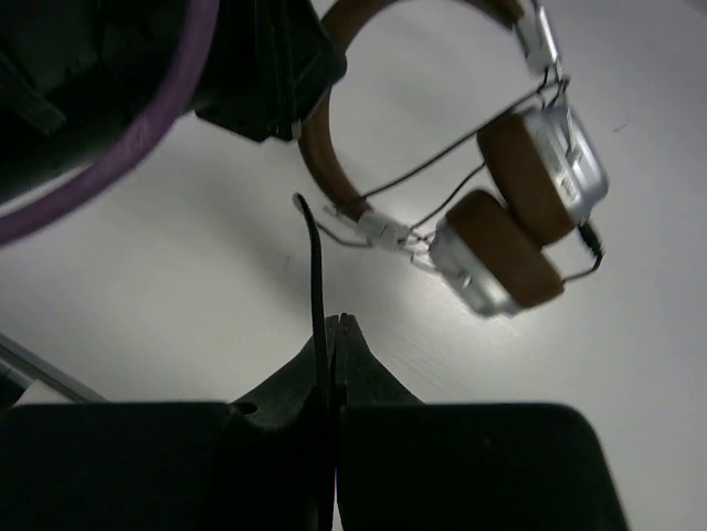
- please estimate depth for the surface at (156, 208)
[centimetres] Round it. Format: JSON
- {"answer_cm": 40}
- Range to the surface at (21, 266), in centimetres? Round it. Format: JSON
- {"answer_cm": 38}
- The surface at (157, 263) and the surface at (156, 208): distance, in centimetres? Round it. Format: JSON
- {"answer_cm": 5}
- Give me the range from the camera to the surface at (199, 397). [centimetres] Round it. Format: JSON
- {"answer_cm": 38}
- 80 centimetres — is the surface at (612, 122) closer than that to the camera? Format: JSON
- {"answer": true}
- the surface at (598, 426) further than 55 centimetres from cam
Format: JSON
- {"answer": false}
